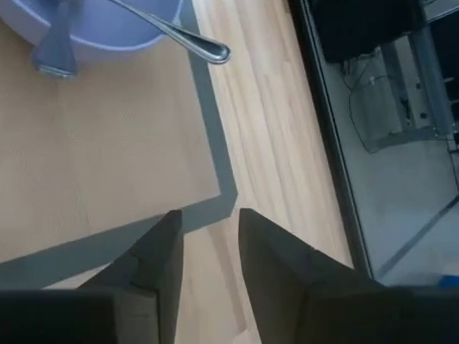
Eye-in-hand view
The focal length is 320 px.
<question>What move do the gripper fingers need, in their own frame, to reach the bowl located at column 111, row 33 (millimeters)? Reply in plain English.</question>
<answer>69 mm left, 67 mm up and 186 mm forward to reach the bowl.</answer>
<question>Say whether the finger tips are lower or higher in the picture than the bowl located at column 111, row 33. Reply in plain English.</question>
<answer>The finger tips are lower in the picture.</answer>
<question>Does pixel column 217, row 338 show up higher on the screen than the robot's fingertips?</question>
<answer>No.</answer>
